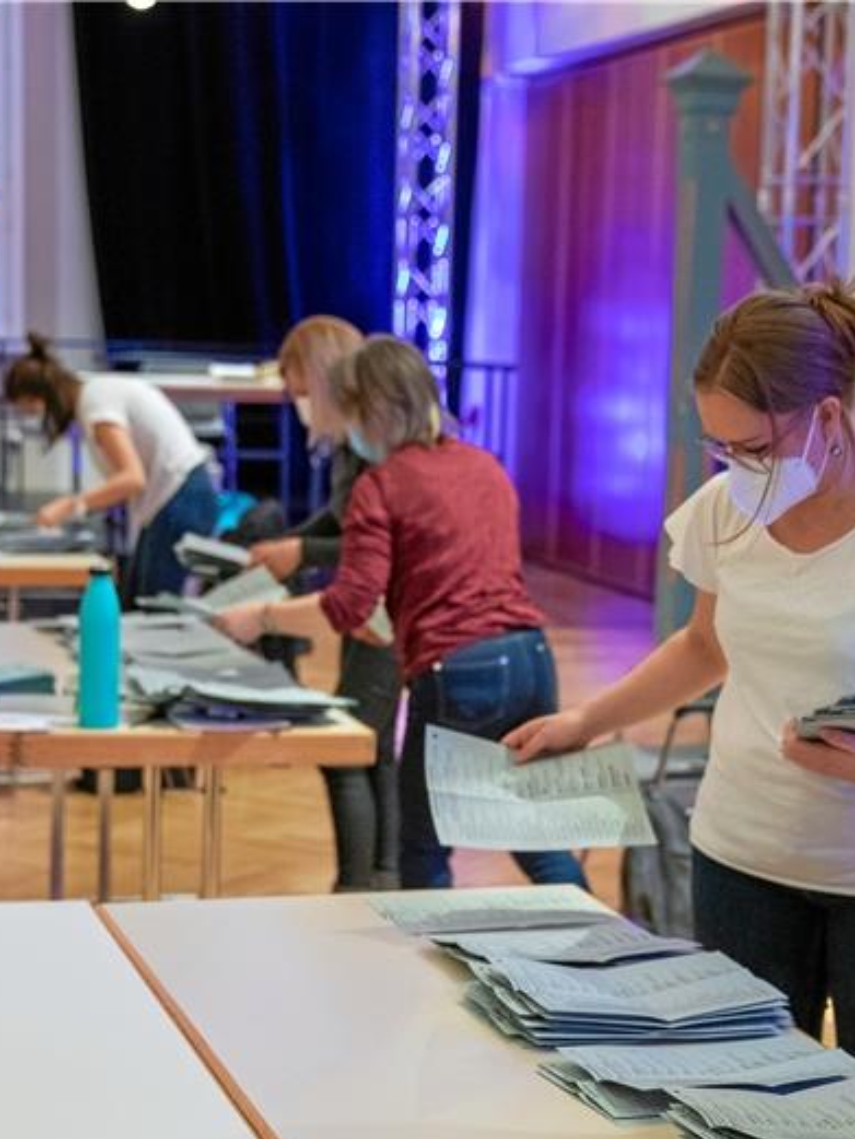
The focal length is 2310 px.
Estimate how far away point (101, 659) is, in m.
3.953
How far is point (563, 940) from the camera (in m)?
2.512
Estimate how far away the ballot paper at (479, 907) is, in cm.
274.2
